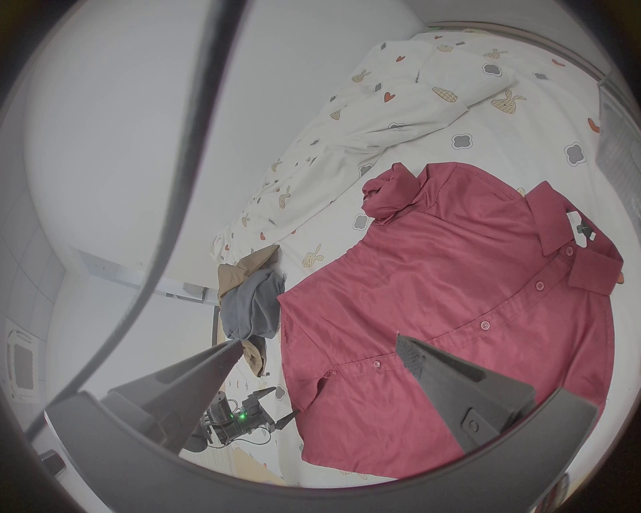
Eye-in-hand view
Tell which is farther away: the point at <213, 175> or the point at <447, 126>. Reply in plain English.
The point at <213, 175> sits farther back.
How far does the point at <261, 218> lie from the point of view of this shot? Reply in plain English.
Around 0.801 meters.
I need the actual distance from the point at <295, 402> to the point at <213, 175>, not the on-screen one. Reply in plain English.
1.167 meters
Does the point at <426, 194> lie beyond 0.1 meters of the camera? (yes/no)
Yes.
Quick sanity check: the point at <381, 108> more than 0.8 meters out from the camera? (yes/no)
No.
